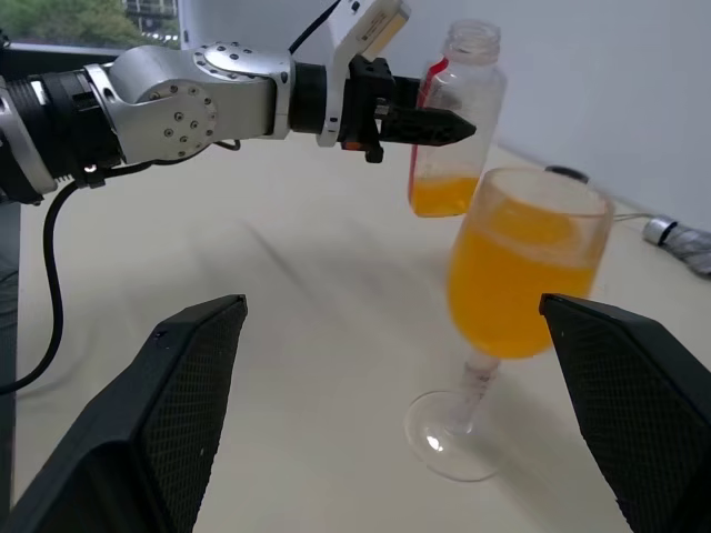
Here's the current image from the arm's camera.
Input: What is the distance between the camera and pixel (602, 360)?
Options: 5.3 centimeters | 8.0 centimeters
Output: 8.0 centimeters
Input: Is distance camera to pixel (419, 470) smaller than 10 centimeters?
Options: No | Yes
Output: No
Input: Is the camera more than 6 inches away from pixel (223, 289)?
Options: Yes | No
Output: Yes
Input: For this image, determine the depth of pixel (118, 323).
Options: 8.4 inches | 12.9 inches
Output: 12.9 inches
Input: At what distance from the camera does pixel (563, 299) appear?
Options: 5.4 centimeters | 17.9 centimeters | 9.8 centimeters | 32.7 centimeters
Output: 9.8 centimeters
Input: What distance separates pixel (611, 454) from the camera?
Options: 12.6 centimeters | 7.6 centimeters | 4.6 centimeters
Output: 7.6 centimeters
